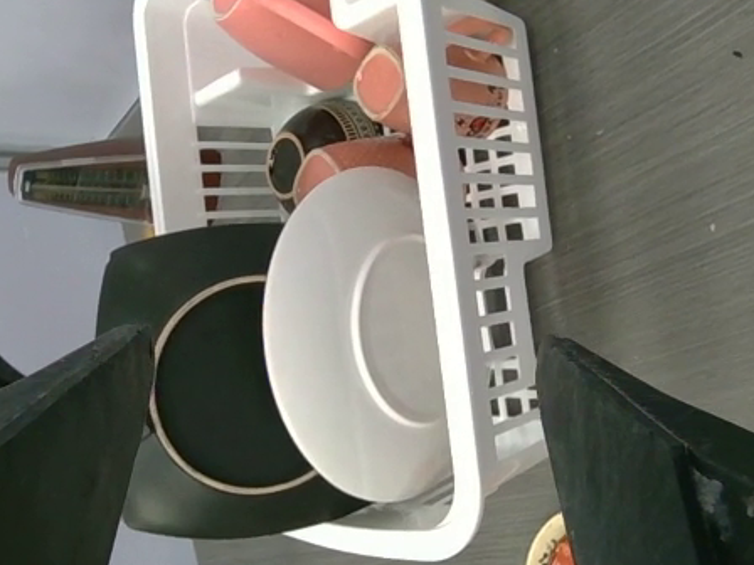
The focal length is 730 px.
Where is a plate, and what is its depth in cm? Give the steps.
Position in the image: (347, 315)
Opposite edges: (330, 179), (369, 497)
Size in pixels = sqrt((369 - 330)^2 + (497 - 179)^2) = 320 px
Actual size ≈ 17.8 cm
Depth = focal length * actual size / size in pixels = 730 * 17.8 / 320 = 40.6 cm
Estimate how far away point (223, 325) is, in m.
0.40
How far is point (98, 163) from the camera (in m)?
0.73
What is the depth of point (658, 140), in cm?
42.5
